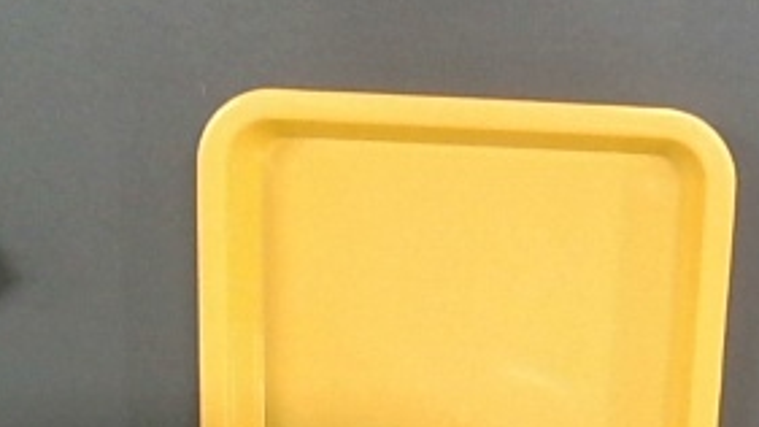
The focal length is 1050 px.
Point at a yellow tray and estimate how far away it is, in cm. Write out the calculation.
Position in the image: (465, 293)
Opposite edges: (203, 397), (713, 424)
Span in the image = sqrt((713 - 203)^2 + (424 - 397)^2) = 511 px
True span ≈ 26.1 cm
Depth = focal length * true span / span in the image = 1050 * 26.1 / 511 = 53.6 cm
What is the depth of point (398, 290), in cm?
55.1
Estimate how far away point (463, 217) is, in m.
0.543
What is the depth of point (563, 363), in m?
0.555
